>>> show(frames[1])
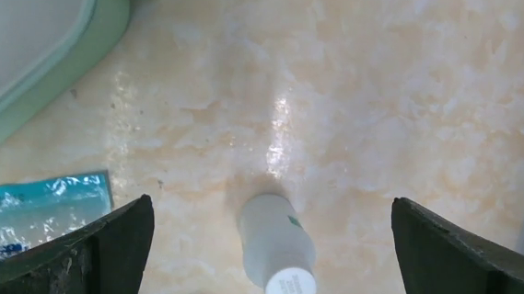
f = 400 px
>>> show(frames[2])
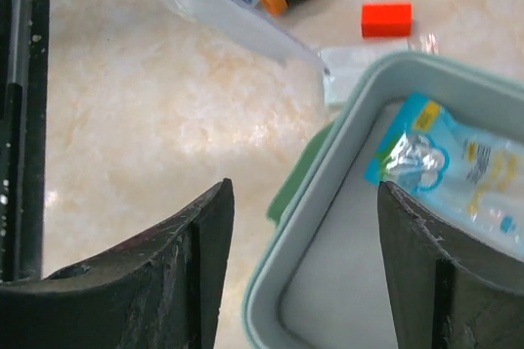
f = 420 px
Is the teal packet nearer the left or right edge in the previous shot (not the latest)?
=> left
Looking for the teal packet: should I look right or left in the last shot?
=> right
